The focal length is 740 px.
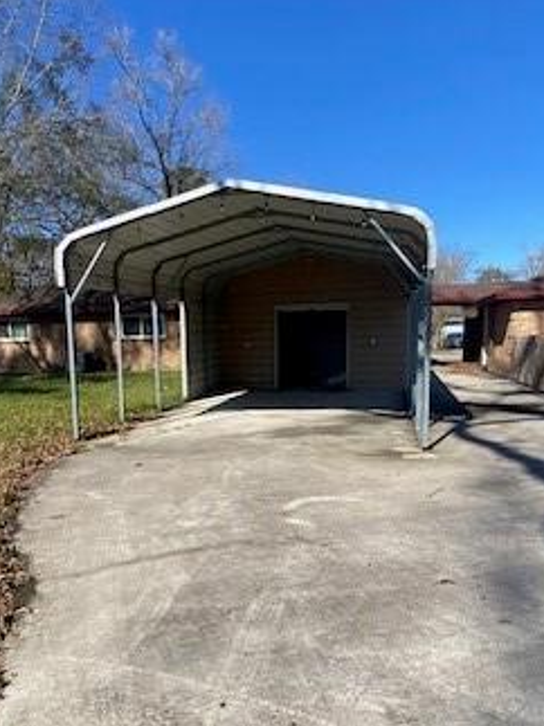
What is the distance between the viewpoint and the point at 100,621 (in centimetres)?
393

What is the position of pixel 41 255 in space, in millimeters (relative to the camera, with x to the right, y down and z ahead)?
(-10532, -4830, 33811)

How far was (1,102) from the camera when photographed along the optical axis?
2657 cm

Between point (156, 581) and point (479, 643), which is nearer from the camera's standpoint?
point (479, 643)

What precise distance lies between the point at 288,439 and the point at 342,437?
30.8 inches

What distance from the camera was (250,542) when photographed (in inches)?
209

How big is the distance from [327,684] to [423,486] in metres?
4.15

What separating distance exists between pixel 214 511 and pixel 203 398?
398 inches

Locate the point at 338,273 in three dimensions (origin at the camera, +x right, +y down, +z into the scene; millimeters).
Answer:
(1545, -2079, 17918)

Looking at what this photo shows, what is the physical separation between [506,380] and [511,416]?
30.0ft

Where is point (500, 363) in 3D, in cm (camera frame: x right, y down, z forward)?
(708, 7, 2355)

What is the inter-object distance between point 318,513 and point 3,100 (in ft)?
82.1

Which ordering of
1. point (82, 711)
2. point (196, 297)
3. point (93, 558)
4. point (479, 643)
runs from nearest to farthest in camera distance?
point (82, 711) < point (479, 643) < point (93, 558) < point (196, 297)

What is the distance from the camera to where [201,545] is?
5.27 m

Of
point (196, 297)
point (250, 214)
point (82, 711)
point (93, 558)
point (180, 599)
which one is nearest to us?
point (82, 711)

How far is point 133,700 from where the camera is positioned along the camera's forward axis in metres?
3.06

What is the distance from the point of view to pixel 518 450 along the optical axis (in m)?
9.11

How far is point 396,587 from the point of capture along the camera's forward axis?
4.33m

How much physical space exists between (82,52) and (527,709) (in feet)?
100

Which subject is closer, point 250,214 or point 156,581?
point 156,581

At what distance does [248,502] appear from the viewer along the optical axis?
6.56 m

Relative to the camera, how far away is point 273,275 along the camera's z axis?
60.2 feet
